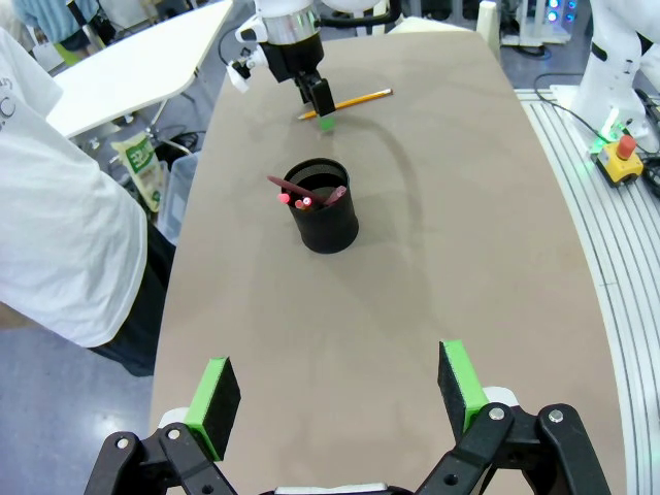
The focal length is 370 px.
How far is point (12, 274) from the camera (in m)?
0.46
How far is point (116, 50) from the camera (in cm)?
109.9
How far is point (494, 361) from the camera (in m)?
0.40
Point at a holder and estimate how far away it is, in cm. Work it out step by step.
Position in the image: (330, 228)
Edge pixels: (307, 161), (341, 250)
Apparent size = sqrt((341 - 307)**2 + (250 - 161)**2) = 95 px
Real size ~ 12.6 cm
Distance = focal length * real size / apparent size = 370 * 12.6 / 95 = 49.1 cm
